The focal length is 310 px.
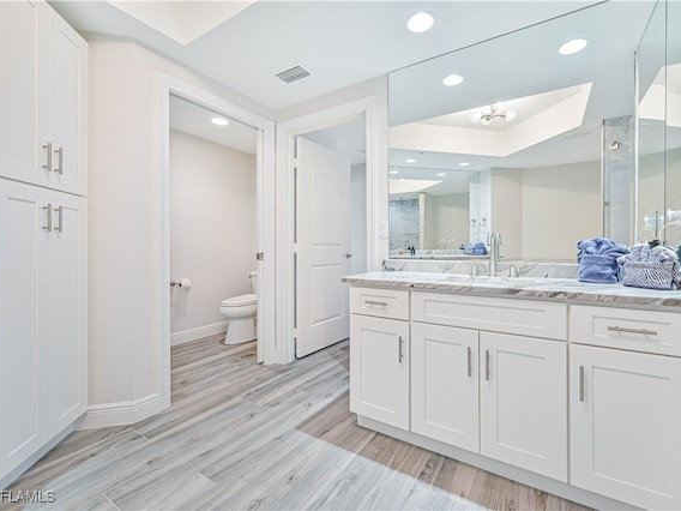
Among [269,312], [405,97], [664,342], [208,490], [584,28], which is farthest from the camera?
[269,312]

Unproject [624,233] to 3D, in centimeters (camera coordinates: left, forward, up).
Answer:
(-147, 151, 12)

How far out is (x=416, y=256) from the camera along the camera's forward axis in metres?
2.17

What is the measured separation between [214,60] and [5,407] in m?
2.13

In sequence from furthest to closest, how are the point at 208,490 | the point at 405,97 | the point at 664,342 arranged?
the point at 405,97 > the point at 208,490 > the point at 664,342

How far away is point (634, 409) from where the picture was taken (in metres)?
1.03

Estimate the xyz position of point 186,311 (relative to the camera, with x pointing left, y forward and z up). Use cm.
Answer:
(168, 346, -61)

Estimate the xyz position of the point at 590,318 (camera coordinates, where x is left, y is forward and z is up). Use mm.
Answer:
(-952, 1111, -239)

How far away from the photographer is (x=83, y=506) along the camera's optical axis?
1.26 meters

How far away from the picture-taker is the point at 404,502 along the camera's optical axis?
4.01ft

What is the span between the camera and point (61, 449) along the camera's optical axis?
1.64 m

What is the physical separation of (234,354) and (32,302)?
1.78m

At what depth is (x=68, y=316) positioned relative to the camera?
5.45 feet

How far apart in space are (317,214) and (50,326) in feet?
6.56

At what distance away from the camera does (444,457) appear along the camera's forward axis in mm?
1482

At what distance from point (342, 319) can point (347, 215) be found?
116 centimetres

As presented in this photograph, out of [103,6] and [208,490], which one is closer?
[208,490]

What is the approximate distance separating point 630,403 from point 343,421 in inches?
54.2

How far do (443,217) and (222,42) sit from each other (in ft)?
5.83

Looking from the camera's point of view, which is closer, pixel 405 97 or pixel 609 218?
pixel 609 218

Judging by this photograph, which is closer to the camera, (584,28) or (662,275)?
(662,275)

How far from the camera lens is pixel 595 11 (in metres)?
1.51

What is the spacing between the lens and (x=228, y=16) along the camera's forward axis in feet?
5.64
